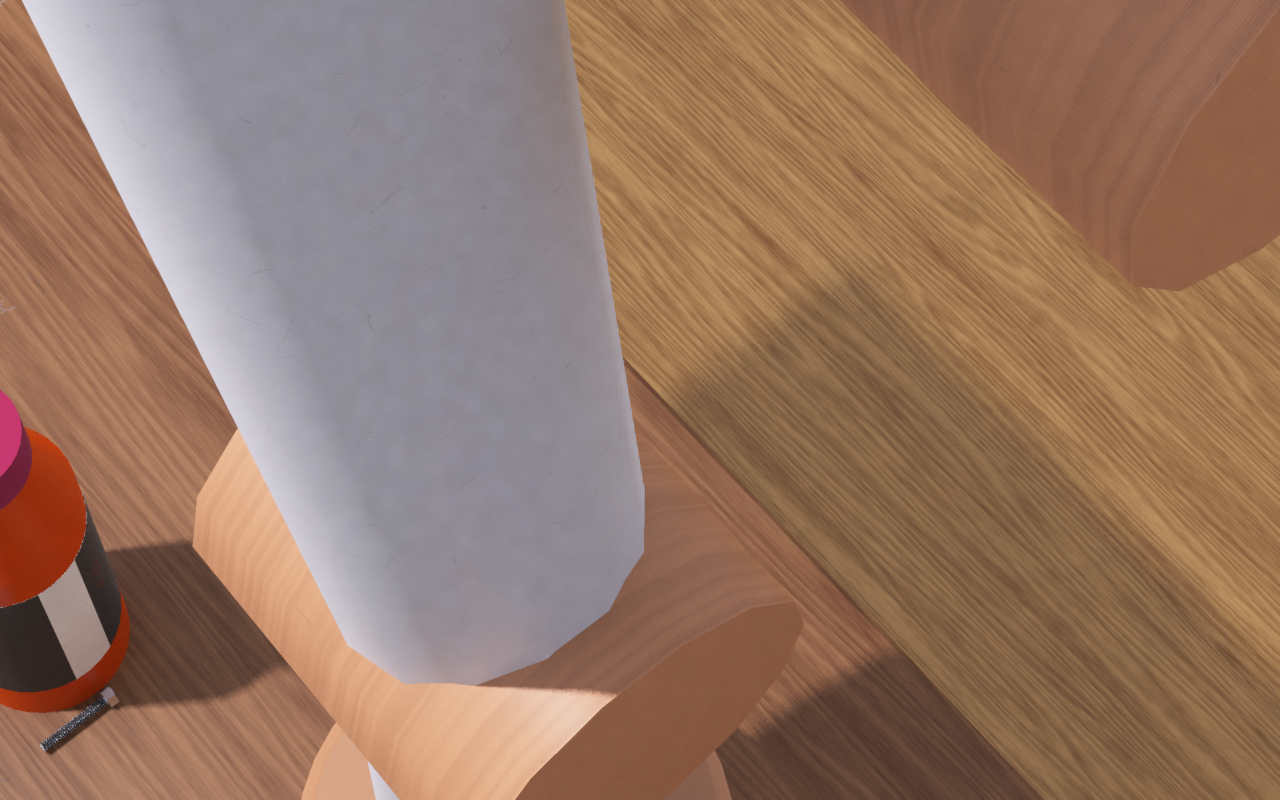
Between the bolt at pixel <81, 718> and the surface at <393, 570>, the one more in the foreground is the surface at <393, 570>.
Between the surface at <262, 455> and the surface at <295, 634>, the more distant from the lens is the surface at <295, 634>.
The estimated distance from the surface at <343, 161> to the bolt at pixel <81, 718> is 16.7 inches.
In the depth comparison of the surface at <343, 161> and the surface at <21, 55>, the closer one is the surface at <343, 161>.
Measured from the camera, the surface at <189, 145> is 12.2 inches away.
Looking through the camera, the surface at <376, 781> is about 23.6 inches away.
